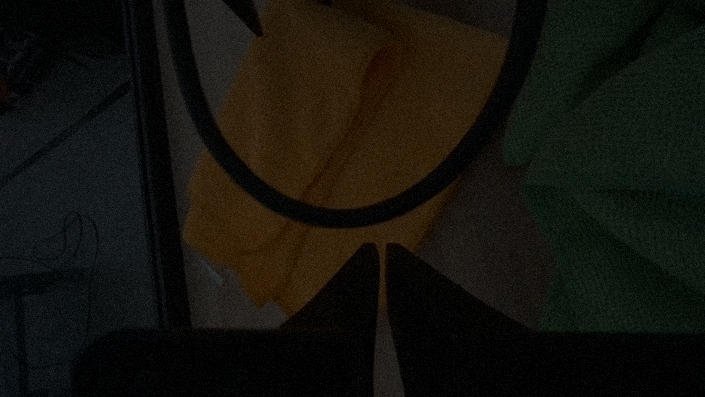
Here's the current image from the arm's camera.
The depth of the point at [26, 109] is 2.55 m.
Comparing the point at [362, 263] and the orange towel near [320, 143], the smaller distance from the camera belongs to the point at [362, 263].
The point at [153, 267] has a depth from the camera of 0.30 m.
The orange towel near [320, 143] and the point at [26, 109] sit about 3.36 m from each other.
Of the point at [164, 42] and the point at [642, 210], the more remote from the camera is the point at [164, 42].
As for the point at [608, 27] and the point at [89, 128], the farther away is the point at [89, 128].
